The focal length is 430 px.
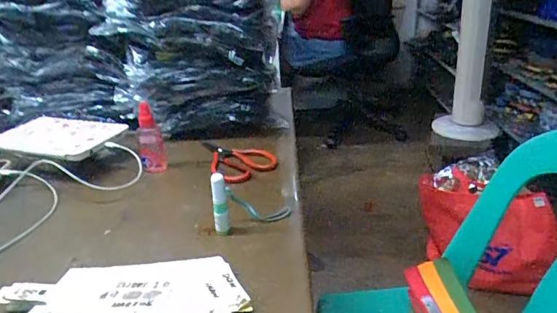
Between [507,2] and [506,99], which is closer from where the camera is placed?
[507,2]

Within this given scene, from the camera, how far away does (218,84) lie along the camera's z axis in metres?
0.795

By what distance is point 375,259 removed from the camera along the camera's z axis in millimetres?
1653

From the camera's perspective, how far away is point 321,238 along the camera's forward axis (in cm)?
164.1

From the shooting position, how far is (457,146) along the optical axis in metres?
1.933

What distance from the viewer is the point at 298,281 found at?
0.476 meters

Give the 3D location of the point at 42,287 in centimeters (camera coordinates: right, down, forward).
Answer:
(-25.2, 14.0, 46.2)

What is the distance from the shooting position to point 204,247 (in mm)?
545

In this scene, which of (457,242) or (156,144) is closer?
(156,144)

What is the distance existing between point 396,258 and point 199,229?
122.4 cm

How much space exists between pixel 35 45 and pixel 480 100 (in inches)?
68.10

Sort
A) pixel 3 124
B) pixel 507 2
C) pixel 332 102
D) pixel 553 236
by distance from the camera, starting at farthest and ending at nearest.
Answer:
pixel 332 102 > pixel 507 2 > pixel 553 236 > pixel 3 124

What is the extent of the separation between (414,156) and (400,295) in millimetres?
1348

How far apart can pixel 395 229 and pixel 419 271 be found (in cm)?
87.9

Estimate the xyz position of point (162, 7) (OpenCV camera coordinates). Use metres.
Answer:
(-0.198, -0.256, 0.743)

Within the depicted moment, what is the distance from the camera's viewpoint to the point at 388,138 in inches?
87.32

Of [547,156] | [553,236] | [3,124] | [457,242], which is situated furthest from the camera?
[553,236]

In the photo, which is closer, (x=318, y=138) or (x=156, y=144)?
(x=156, y=144)

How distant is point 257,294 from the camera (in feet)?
1.522

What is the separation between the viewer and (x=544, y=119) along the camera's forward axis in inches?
60.49

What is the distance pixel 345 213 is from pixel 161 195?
1.276 meters

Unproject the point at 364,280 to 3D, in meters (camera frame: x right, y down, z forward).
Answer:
(0.330, 0.475, 1.655)

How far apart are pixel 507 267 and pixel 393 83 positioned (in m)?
1.540
